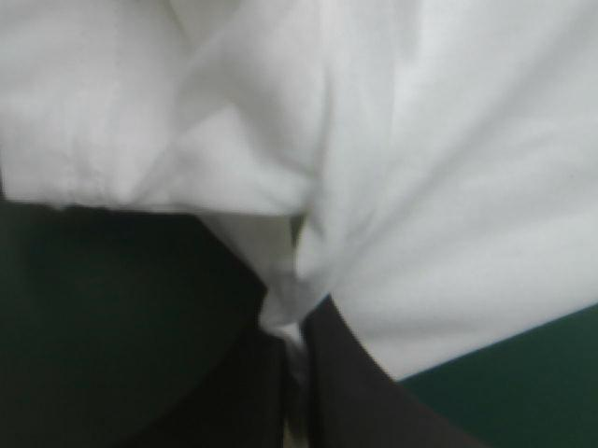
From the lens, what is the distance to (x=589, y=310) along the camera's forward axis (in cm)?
12.5

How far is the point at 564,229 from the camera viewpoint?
124 mm

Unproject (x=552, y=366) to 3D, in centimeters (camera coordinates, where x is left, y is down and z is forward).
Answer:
(-7.1, 4.6, 13.0)

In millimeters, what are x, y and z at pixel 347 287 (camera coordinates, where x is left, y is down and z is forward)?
(-13, 22, 117)

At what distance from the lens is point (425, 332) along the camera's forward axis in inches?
4.72

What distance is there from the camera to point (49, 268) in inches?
4.11

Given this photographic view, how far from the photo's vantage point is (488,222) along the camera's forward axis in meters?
0.122

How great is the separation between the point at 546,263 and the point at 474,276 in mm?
20

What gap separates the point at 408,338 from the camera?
0.120m

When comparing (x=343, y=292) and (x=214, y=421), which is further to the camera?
(x=343, y=292)

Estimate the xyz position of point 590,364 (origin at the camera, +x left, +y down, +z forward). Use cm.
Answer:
(-8.2, 4.6, 13.1)

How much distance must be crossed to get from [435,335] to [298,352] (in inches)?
1.78

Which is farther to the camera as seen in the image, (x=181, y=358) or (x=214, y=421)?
(x=181, y=358)

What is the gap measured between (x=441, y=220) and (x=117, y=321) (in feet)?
0.275

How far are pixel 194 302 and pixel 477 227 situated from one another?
0.075 metres

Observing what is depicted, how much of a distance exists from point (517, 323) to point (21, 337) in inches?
4.83

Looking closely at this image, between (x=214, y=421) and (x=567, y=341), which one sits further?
(x=567, y=341)

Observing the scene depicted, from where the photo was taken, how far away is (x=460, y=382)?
0.128 metres

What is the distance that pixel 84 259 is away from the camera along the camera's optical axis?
0.345 ft

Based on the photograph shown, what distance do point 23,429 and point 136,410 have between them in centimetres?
2.8

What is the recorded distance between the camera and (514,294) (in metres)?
0.121
